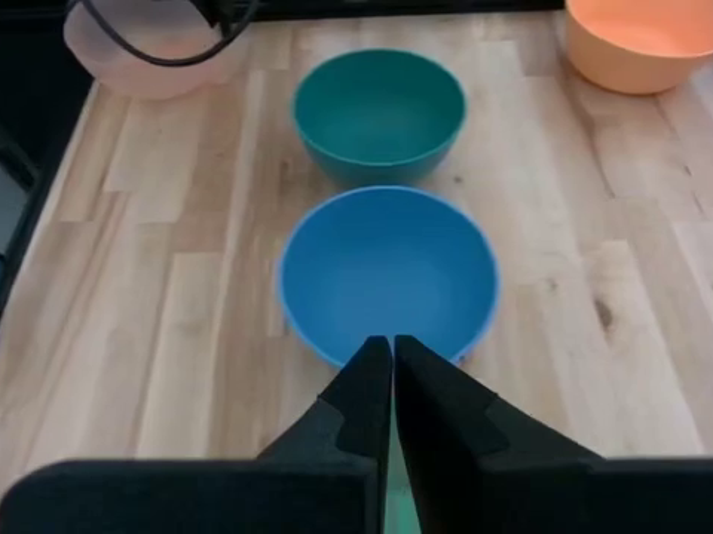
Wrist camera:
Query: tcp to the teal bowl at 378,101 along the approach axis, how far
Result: 40.9 cm
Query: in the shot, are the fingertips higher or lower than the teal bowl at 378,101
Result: lower
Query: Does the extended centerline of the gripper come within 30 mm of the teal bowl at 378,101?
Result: nope
